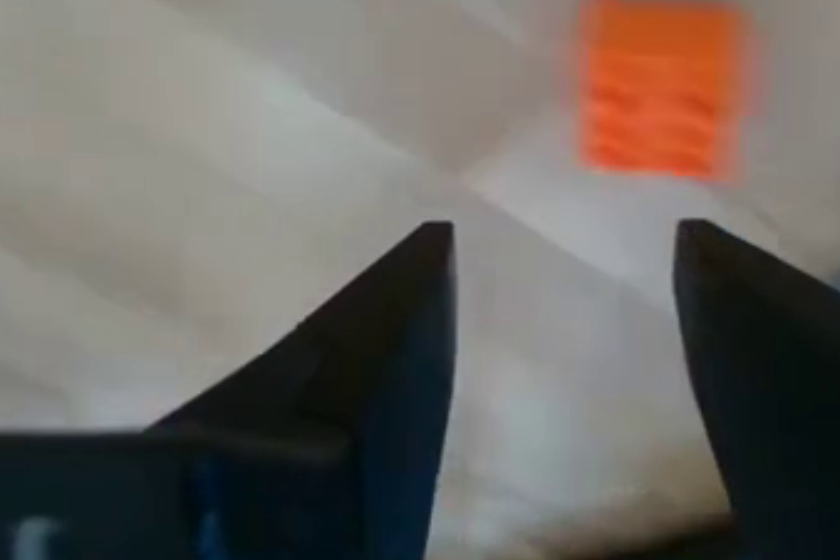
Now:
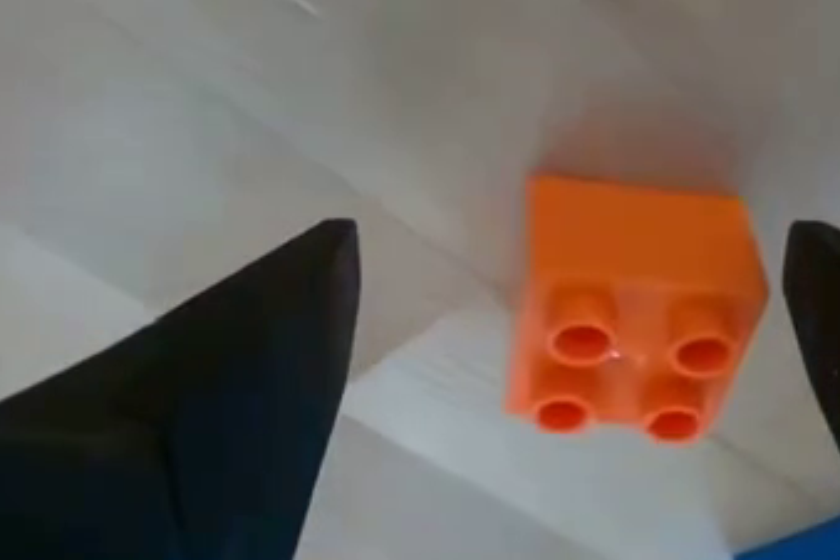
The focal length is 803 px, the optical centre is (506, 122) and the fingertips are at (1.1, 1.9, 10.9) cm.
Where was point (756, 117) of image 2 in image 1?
out of view
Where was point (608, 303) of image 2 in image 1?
[641, 80]
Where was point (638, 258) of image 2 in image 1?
[661, 50]
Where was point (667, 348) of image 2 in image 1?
[682, 109]
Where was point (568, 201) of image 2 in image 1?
[613, 16]
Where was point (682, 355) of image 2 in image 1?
[692, 113]
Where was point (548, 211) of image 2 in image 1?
[599, 23]
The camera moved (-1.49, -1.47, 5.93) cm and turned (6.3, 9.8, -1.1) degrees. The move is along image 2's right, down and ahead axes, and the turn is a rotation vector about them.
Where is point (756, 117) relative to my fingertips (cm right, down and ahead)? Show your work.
Match in image 1: out of view, so can't triangulate
Estimated depth: about 11.5 cm
Right of the camera = (x - centre x) * depth / focal length = (756 - 506) * 11.5 / 803 = 3.6 cm
Down from the camera = (y - centre y) * depth / focal length = (117 - 122) * 11.5 / 803 = -0.1 cm
Offset = (right, down, depth) - fingertips = (3.6, -0.1, 11.5) - (1.1, 1.9, 10.9) = (2.5, -2.0, 0.6) cm
Is that point where the fingertips would close? maybe
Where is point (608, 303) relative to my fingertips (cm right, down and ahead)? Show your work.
Match in image 1: (641, 80)
Lens distortion: small
Without the rotation = (641, 80) rotated by (-6.3, -9.8, 1.1) degrees = (502, 170)
Disparity in y = 170 - 303 = -133 px
Pixels from centre = 170 - 122 = 48 px
Depth = (focal length * move down - pixels from centre * move ahead) / disparity = (803 * (-1.47) - 48 * 5.93) / (-133) = (-1180.41 - 284.64) / (-133) = -1465.05 / (-133) = 11.0 cm
Right of the camera = (x - centre x) * depth / focal length = (608 - 506) * 11.0 / 803 = 1.4 cm
Down from the camera = (y - centre y) * depth / focal length = (303 - 122) * 11.0 / 803 = 2.5 cm
Offset = (right, down, depth) - fingertips = (1.4, 2.5, 11.0) - (1.1, 1.9, 10.9) = (0.3, 0.6, 0.1) cm
Is that point where the fingertips would close? yes
